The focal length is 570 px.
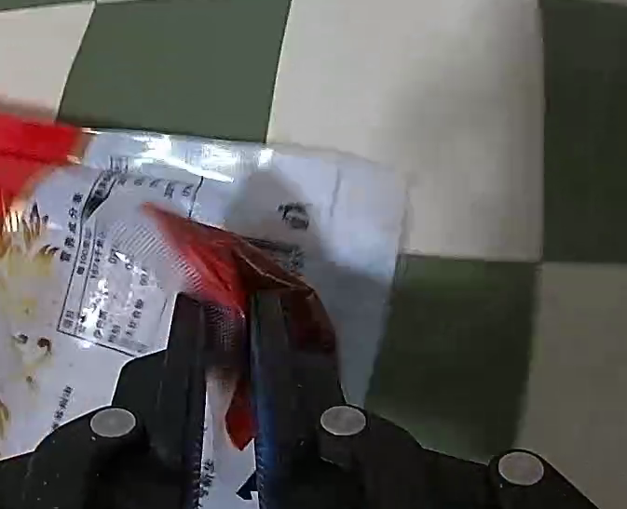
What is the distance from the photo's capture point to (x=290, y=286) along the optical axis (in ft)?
0.431

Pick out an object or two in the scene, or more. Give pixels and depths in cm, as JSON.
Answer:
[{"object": "small red wrapper", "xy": [232, 268], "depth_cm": 12.7}]

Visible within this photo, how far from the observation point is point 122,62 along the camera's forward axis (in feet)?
0.582

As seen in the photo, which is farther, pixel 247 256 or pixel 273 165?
pixel 273 165

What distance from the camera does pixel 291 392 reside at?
0.093 meters

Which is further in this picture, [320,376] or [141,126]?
[141,126]

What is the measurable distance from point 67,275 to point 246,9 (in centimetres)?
9.9

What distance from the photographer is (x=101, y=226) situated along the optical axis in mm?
147

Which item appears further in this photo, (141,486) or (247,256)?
(247,256)

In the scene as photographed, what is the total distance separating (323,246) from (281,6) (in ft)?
0.257

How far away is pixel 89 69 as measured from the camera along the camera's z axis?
180 mm

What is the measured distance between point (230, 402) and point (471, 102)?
98mm

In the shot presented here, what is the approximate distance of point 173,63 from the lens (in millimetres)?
173

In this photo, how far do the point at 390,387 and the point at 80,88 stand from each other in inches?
5.41

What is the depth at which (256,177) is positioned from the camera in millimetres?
158

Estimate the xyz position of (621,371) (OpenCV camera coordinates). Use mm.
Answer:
(76, 31, 127)

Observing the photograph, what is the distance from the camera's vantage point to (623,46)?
143 mm

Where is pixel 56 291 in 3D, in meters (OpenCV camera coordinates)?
(-0.070, 0.012, 0.149)
